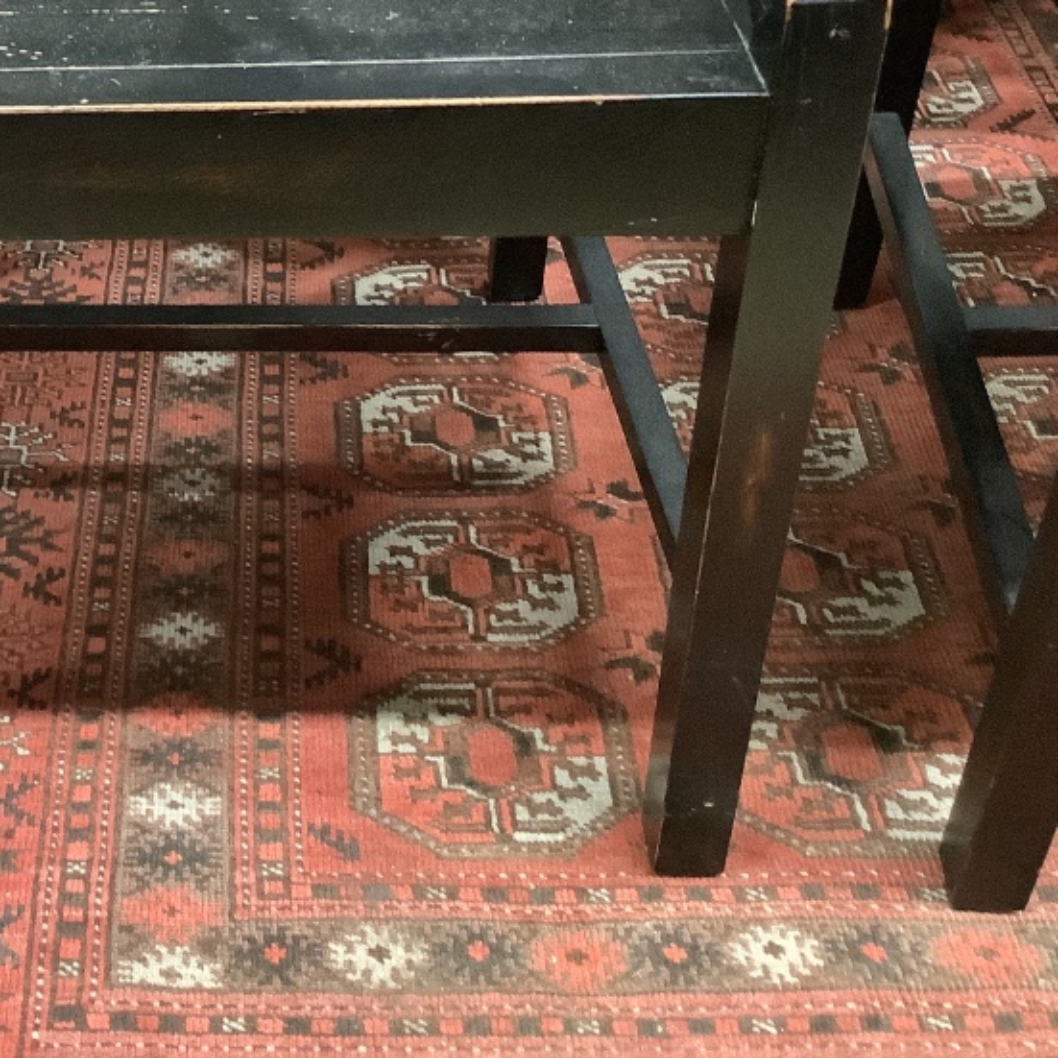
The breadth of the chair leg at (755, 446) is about 4.8 centimetres.
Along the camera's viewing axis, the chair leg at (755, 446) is 113.1 centimetres out.
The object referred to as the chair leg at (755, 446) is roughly 40.8 centimetres long.
